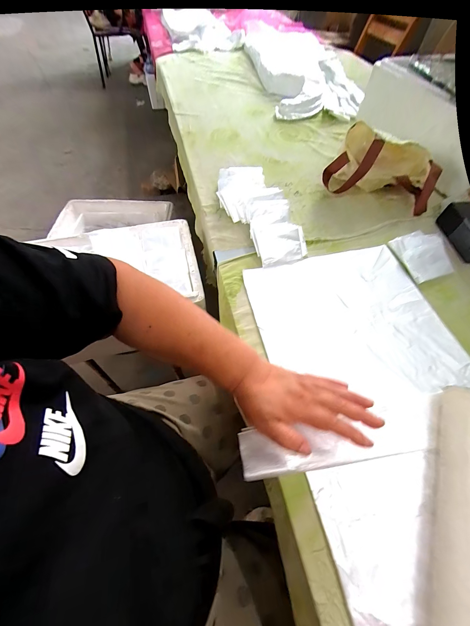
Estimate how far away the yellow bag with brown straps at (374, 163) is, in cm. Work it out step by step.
Edges: (325, 168), (426, 210)
Real span ~ 25.1 cm
Span in the image = sqrt((426 - 325)**2 + (210 - 168)**2) = 109 px
Focal length ~ 260 px
Depth = focal length * real span / span in the image = 260 * 25.1 / 109 = 59.9 cm
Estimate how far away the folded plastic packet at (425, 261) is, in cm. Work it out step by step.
Edges: (395, 255), (443, 239)
Real span ~ 10.0 cm
Span in the image = sqrt((443 - 395)**2 + (255 - 239)**2) = 51 px
Depth = focal length * real span / span in the image = 260 * 10.0 / 51 = 51.0 cm
